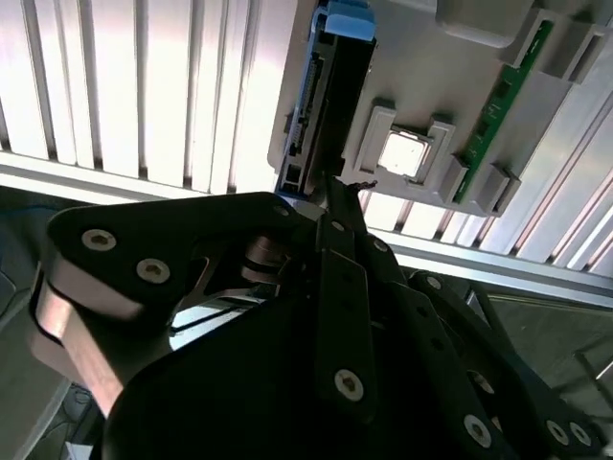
The nearer to the camera, of point (277, 261) and point (473, 19), is point (277, 261).
Of point (442, 77) and point (215, 316), the one with the larger depth is point (215, 316).
In this image, the depth of point (181, 18) is roughly 0.268 meters.
The actual distance between point (473, 19) and point (214, 190) is close to 0.256 meters.
The distance between the lens and point (226, 291) is 0.106 meters.
The camera is separated from point (214, 190) by 0.344 meters.
